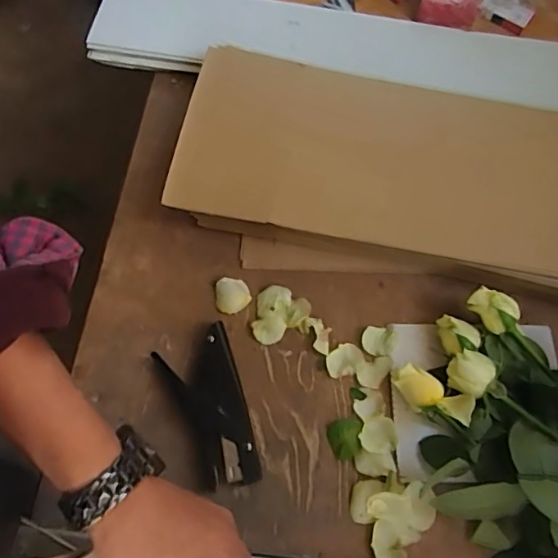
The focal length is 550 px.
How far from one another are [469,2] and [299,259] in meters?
0.44

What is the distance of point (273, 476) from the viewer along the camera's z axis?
50.8cm

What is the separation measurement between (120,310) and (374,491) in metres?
0.30

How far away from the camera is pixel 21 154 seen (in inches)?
59.40

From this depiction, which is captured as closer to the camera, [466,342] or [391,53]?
[466,342]

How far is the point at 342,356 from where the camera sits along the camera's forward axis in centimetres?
55.3

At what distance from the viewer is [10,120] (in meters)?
1.51

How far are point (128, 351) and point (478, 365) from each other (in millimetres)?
341

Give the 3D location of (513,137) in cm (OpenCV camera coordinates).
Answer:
(26.6, -16.1, 60.7)

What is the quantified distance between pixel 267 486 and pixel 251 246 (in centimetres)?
24.6

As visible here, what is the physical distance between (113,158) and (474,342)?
125.9 centimetres

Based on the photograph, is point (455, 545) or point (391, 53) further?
point (391, 53)

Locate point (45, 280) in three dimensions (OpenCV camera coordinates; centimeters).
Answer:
(-14.2, 0.1, 33.9)

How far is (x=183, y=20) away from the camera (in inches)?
28.82

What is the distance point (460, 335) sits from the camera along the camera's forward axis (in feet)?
1.73

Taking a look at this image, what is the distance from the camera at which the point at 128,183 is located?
62.7 cm

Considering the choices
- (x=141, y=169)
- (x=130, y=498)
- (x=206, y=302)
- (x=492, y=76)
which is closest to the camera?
(x=130, y=498)

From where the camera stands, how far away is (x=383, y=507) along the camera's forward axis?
49.0 centimetres

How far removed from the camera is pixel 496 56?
28.37 inches

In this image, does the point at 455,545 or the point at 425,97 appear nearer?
the point at 455,545

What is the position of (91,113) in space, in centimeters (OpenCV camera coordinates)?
(-52.5, -46.5, 154.5)

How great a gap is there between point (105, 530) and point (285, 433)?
0.23 meters

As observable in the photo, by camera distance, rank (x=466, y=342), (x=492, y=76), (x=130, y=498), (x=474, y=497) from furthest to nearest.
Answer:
(x=492, y=76) > (x=466, y=342) > (x=474, y=497) > (x=130, y=498)
